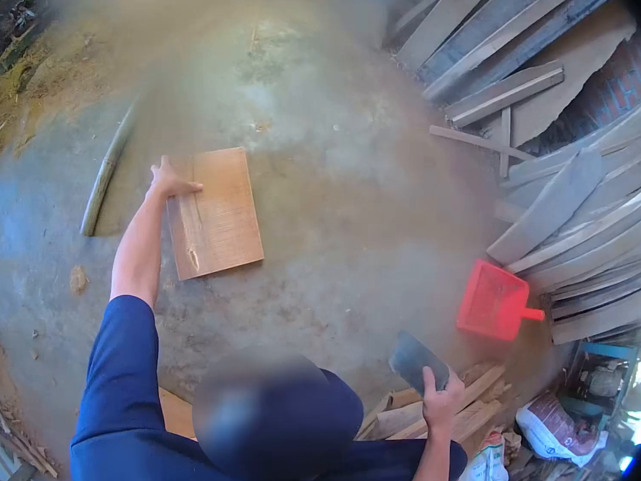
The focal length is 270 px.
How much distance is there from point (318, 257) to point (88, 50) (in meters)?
1.116

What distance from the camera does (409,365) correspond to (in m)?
0.461

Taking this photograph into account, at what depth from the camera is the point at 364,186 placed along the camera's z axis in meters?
0.754

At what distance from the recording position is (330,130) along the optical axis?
728 mm

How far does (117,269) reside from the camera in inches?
10.93

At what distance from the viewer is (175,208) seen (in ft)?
1.822

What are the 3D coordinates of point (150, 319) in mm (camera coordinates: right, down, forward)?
(-203, 97, 262)

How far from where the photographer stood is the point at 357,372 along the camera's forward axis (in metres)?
0.717

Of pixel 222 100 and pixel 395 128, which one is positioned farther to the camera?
pixel 395 128

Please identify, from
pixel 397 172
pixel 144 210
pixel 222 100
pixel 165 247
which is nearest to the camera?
pixel 144 210

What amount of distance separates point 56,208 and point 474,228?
1.393 metres

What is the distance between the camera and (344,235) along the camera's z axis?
0.726 meters

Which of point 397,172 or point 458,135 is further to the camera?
point 458,135

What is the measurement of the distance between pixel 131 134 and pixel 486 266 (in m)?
1.247

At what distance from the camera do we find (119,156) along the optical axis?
0.551 meters

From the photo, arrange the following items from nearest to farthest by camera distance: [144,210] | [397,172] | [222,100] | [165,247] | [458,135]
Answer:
[144,210] → [165,247] → [222,100] → [397,172] → [458,135]

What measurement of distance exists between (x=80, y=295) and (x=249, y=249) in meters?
0.515

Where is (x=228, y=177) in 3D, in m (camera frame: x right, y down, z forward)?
(-0.220, -0.154, 0.602)

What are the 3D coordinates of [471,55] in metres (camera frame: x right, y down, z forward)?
(0.544, -0.622, 0.632)

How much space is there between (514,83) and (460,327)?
919mm

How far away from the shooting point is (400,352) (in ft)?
1.570

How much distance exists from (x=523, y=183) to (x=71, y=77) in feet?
5.837
